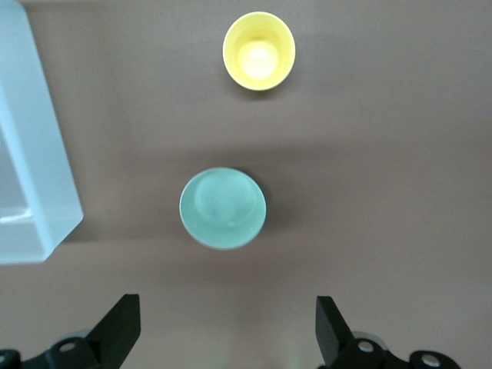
The hand-frame displacement from the fingertips to the pale green bowl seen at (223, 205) is 2.8 cm to the left, 0.9 cm up and 29.3 cm forward.
To bring the fingertips to the yellow cup, the gripper must move 2.3 cm to the right, 21.4 cm up and 22.4 cm forward.
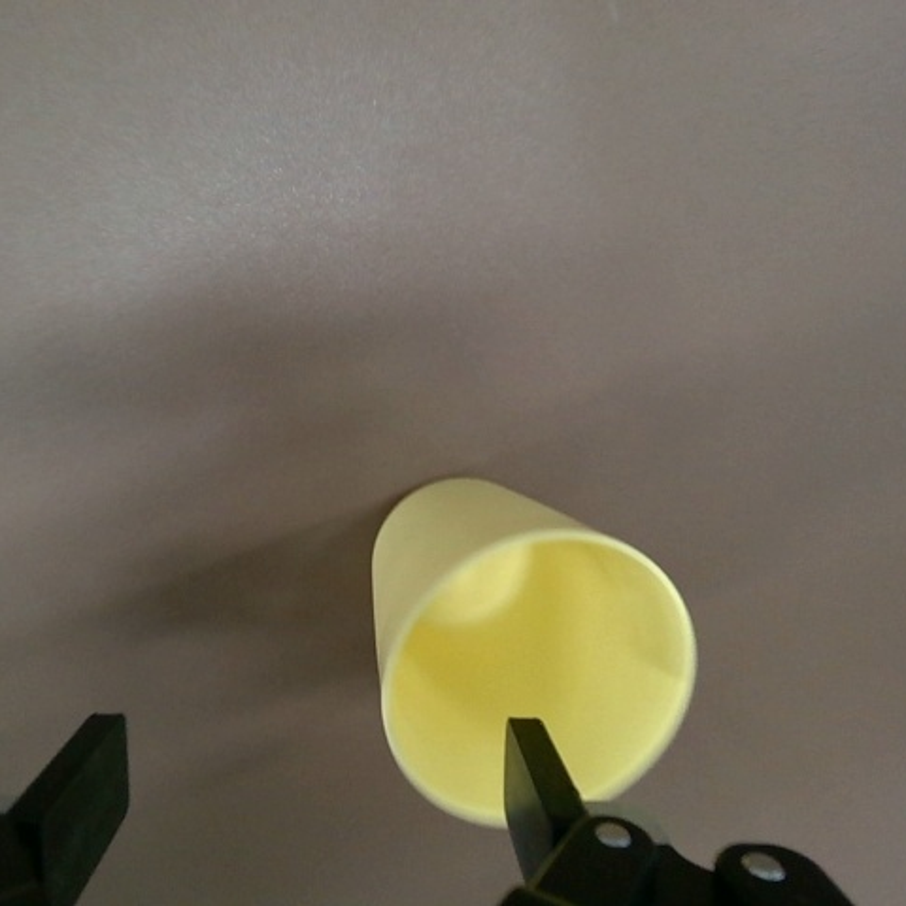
The hand-frame displacement from the fingertips to the yellow cup is 6.0 cm to the right, 0.5 cm up and 7.9 cm forward.
